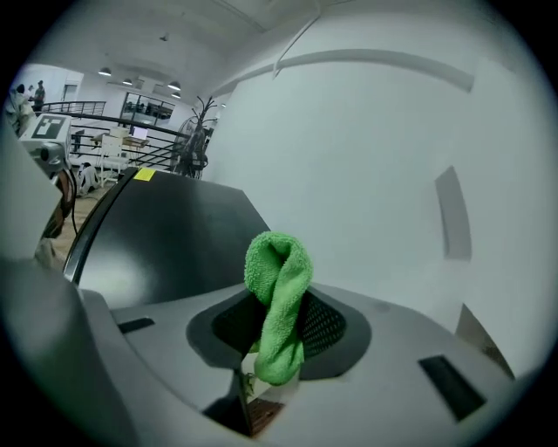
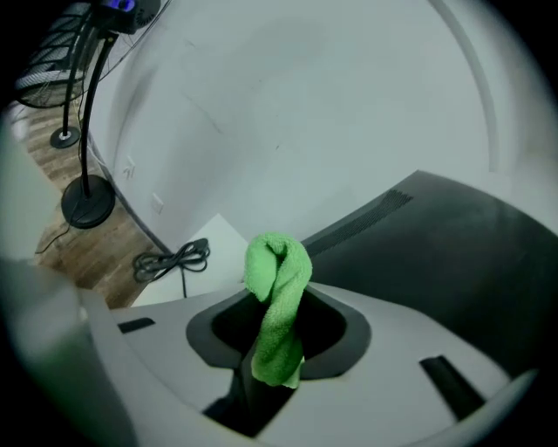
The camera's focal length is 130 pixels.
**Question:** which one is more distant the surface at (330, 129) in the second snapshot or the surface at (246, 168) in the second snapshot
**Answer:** the surface at (246, 168) in the second snapshot

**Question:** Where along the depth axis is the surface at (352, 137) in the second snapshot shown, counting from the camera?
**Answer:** 13.5 inches

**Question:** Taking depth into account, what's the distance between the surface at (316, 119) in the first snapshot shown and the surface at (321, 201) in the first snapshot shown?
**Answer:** 16.5 inches

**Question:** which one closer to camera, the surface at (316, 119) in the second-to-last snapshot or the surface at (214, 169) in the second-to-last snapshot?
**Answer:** the surface at (316, 119) in the second-to-last snapshot

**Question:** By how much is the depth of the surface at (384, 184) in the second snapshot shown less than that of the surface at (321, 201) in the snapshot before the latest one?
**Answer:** 5.7 inches

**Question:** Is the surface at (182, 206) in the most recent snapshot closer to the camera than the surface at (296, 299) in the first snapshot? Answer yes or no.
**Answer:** no

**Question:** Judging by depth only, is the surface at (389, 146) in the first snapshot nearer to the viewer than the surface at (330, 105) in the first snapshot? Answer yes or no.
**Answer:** yes

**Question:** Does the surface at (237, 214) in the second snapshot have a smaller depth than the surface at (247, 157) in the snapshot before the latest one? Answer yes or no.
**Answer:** yes

